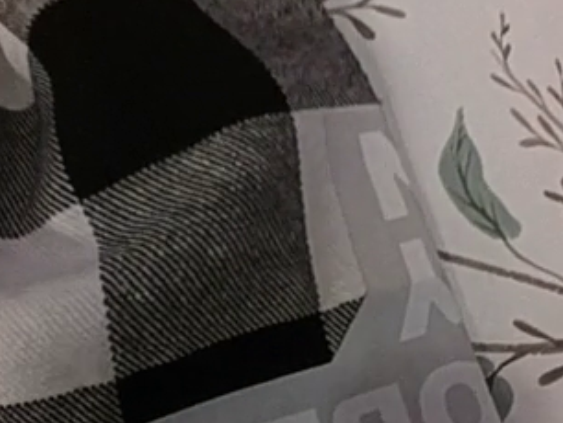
1. Camera distance of pixel [126, 355]? No need to be exact. Reply in plain English.
From the lens, pixel [126, 355] is about 0.10 m away.
2. Distance of pixel [100, 412] from the lens? No need to be exact. Reply in plain English.
The depth of pixel [100, 412] is 0.10 m.
3. Tell me the distance from the camera to pixel [558, 346]. No need to be exact. Reply in plain English.
Seen from the camera, pixel [558, 346] lies at a depth of 0.10 m.
4. Work out which of pixel [322, 374] and pixel [497, 120] is closer to the camera. Reply in plain English.
Of pixel [497, 120] and pixel [322, 374], the one nearer the lens is pixel [322, 374].
5. Find the distance between pixel [343, 254] and the camera. No need to be exact. Reply in plain English.
Pixel [343, 254] sits 0.11 m from the camera.
6. How far is pixel [43, 149] from where the picture was taken? No need to be exact. Reply in plain English.
Pixel [43, 149] appears at a camera distance of 0.11 m.
7. Say how far pixel [100, 412] is from pixel [126, 355]. No need to be exact. Reply in plain English.
Going straight from pixel [100, 412] to pixel [126, 355] covers 0.01 m.
